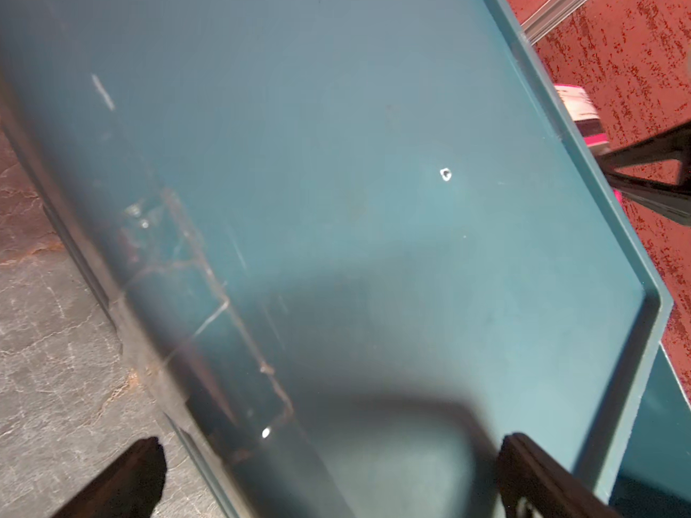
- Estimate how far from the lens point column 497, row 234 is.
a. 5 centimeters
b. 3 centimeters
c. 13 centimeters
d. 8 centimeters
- c
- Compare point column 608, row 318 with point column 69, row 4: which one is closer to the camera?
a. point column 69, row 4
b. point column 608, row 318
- a
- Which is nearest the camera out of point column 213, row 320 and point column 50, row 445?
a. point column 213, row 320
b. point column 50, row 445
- a
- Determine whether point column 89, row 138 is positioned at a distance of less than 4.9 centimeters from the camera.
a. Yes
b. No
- b
